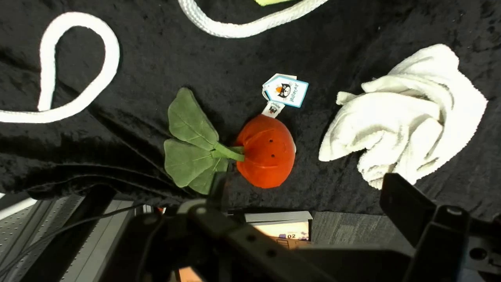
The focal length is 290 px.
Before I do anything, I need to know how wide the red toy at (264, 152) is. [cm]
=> My estimate is 8cm.
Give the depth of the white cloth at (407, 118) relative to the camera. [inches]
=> Roughly 13in from the viewpoint.
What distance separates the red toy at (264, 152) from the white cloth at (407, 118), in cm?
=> Around 16cm, point to point.
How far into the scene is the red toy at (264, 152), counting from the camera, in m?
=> Roughly 0.32m from the viewpoint.
